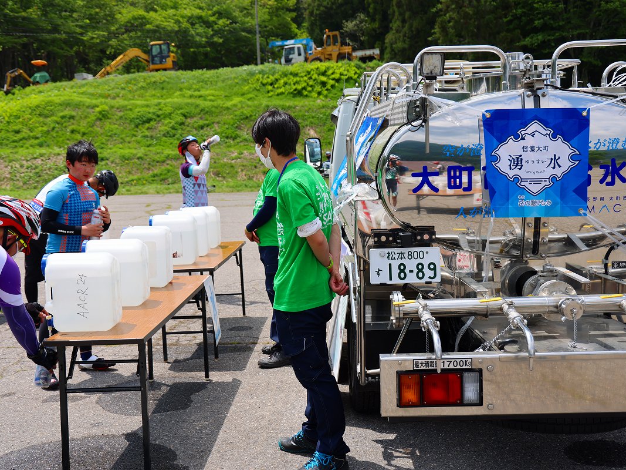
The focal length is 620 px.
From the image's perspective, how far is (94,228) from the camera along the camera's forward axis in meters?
4.79

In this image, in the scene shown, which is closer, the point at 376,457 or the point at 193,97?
the point at 376,457

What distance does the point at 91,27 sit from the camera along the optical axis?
5275cm

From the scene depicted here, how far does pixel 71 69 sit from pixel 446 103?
61.6 meters

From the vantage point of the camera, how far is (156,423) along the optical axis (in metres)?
4.19

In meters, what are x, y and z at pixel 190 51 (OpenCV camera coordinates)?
(-10.80, -16.10, 55.17)

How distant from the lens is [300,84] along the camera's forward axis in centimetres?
3482

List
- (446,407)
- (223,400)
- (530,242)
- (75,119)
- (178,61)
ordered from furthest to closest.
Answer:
1. (178,61)
2. (75,119)
3. (223,400)
4. (530,242)
5. (446,407)

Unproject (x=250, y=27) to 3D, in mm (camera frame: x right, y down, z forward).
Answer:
(-5726, -18872, 57091)

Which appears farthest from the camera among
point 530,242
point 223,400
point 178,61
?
point 178,61

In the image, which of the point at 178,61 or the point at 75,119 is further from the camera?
the point at 178,61

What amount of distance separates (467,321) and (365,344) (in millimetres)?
592

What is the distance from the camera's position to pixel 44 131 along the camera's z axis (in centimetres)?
3051

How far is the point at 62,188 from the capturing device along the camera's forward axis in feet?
15.7

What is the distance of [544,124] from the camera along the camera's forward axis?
3139mm

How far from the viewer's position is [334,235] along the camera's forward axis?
11.3 ft

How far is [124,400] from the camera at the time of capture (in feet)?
15.1

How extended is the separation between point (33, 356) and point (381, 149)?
221 cm

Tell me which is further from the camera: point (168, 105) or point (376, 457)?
point (168, 105)

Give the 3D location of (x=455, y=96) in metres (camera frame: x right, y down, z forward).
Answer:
(0.77, -0.74, 3.35)

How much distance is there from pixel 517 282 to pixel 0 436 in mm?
3354

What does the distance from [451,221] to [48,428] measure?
2.95 metres

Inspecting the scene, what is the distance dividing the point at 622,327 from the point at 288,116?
2150mm
